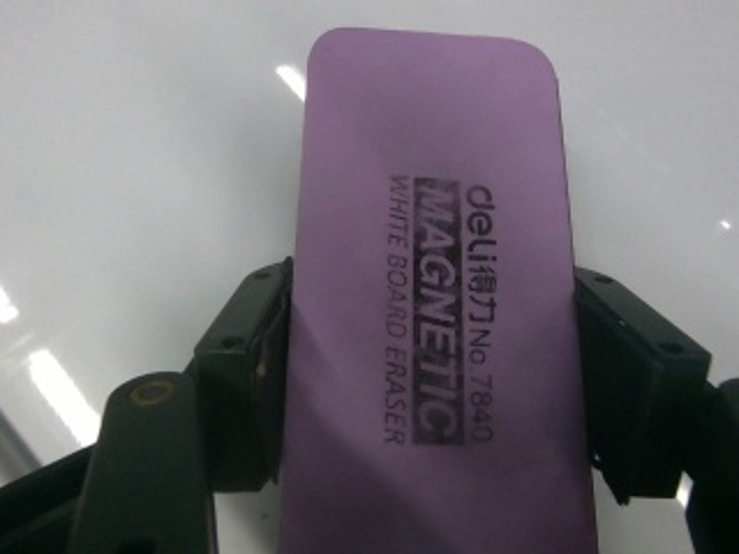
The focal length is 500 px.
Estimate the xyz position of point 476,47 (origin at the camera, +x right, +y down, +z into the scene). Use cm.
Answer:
(1.9, -4.1, 8.9)

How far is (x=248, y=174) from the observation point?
123mm

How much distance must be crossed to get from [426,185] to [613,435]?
0.155ft

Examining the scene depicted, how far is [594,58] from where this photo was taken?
0.140 metres

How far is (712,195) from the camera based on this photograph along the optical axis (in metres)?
0.132

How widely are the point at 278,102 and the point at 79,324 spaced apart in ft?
0.232

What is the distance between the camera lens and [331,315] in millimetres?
77

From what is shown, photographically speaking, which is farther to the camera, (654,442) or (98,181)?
(98,181)

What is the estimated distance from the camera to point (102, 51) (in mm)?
129

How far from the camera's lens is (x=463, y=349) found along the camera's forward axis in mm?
76

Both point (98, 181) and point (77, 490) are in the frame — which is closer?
point (77, 490)

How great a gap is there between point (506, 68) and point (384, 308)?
4.9cm

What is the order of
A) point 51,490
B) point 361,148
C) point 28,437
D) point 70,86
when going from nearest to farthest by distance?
point 51,490, point 361,148, point 28,437, point 70,86

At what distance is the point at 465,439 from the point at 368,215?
1.47 inches

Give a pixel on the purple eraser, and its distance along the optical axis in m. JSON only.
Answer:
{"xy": [430, 231], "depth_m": 0.080}

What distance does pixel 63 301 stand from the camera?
0.112 meters

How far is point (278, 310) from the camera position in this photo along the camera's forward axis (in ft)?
0.254

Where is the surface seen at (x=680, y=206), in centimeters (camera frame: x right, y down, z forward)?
(8.2, -1.9, 13.0)
